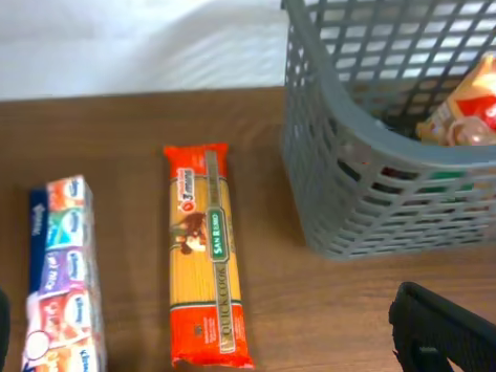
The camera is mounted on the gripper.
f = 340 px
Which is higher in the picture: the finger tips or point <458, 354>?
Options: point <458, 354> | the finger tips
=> the finger tips
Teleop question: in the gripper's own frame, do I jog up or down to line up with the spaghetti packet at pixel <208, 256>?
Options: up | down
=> down
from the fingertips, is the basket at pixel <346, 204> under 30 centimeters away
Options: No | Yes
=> Yes
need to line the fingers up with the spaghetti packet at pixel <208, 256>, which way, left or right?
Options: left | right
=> left
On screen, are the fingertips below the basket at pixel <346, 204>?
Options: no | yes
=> yes
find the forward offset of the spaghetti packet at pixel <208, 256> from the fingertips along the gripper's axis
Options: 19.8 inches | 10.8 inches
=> 10.8 inches
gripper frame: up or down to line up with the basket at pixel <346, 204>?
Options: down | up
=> down
